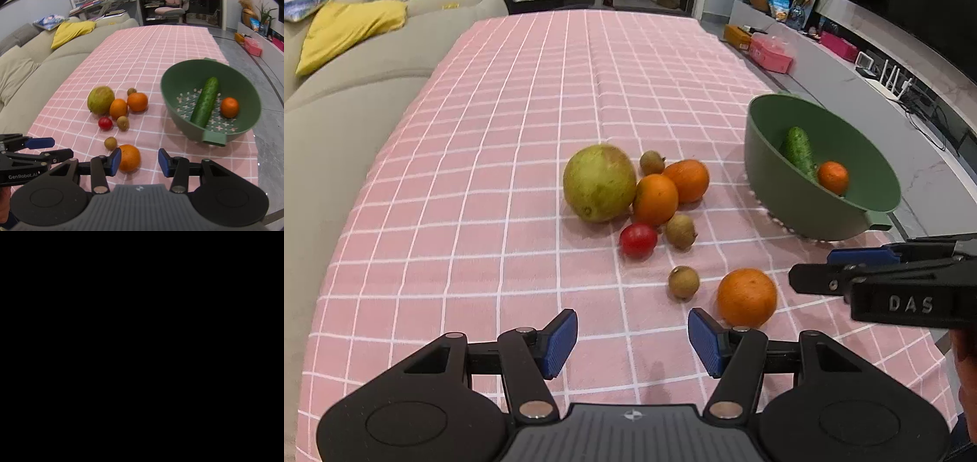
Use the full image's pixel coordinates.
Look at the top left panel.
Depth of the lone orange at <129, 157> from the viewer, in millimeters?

200 mm.

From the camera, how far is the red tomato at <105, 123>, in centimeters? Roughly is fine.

27 cm.

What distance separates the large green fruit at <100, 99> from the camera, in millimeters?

271 mm.

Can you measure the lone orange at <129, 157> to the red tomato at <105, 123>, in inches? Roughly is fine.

4 in.

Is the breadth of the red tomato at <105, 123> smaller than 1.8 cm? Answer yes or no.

No.

